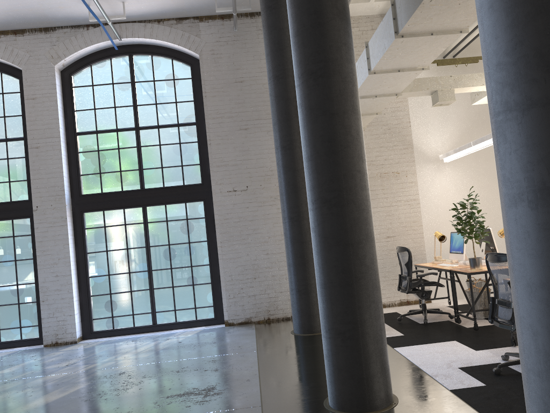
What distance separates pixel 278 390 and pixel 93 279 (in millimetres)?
5074

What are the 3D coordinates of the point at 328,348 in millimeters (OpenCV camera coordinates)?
(433, 1087, 3858)

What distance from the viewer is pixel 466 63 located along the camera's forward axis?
8.37m

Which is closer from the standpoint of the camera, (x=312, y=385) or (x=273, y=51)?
(x=312, y=385)

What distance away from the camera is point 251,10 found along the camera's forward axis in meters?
8.37

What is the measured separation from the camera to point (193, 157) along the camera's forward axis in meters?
8.57

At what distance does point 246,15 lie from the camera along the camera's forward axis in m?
8.43

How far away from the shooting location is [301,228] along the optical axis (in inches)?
270

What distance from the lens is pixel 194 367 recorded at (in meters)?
5.61

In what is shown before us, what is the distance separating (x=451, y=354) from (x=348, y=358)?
1.87 metres

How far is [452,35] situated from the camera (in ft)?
13.5

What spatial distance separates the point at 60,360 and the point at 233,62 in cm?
552

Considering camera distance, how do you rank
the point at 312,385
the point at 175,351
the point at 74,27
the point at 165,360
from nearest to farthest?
1. the point at 312,385
2. the point at 165,360
3. the point at 175,351
4. the point at 74,27

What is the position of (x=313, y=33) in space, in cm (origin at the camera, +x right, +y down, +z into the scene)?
(31, -146, 386)

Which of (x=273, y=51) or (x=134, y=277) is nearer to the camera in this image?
(x=273, y=51)

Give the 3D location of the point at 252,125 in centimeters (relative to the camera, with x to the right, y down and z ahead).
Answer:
(-39, -155, 833)

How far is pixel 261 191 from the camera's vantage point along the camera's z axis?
8.28m

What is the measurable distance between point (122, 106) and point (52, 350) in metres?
4.27

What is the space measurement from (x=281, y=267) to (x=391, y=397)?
451cm

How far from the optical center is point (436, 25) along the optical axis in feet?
12.7

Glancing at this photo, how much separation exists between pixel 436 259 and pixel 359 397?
4411 millimetres

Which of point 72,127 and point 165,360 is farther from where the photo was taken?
point 72,127

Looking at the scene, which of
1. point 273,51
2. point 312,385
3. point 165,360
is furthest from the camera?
point 273,51
